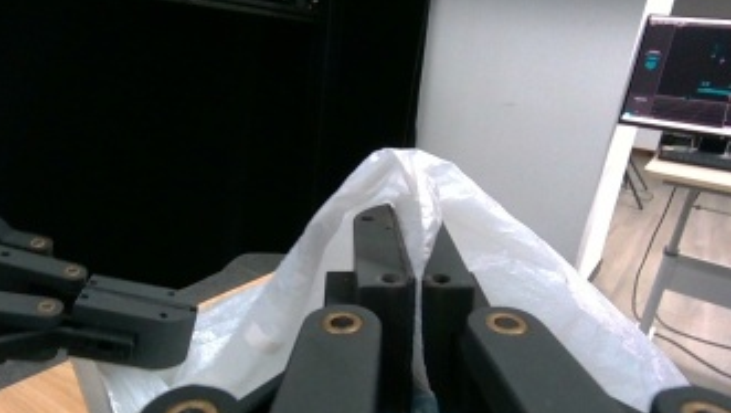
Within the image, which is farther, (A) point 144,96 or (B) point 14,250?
(A) point 144,96

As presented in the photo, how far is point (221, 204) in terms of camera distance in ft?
5.23

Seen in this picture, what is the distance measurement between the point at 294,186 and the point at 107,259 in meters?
0.66

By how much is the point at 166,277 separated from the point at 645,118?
166.0 cm

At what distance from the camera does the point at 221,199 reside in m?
1.59

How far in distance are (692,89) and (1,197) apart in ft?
6.42

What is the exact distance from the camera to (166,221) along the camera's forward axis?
4.689 feet

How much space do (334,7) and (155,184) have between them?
0.77 meters

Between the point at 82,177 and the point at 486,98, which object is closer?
the point at 82,177

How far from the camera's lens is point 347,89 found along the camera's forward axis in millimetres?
1632

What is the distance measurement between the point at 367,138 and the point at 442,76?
1.595 feet

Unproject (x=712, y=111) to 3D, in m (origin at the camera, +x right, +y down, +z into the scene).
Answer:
(1.097, -0.300, 1.548)

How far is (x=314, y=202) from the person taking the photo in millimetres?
1708

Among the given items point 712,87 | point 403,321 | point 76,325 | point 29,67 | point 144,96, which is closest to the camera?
point 403,321

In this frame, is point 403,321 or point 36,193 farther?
point 36,193

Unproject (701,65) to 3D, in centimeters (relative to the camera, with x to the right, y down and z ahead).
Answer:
(105.3, -44.3, 153.6)

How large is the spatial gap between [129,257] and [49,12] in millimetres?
664

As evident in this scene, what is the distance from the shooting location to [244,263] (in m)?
1.75

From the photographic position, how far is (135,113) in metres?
1.24

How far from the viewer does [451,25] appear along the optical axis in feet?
6.12

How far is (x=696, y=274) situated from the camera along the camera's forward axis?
5.451ft

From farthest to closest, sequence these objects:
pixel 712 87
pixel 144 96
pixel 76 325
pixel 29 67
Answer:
pixel 712 87 > pixel 144 96 > pixel 29 67 > pixel 76 325

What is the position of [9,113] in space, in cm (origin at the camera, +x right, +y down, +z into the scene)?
(-75.8, -19.8, 100.0)
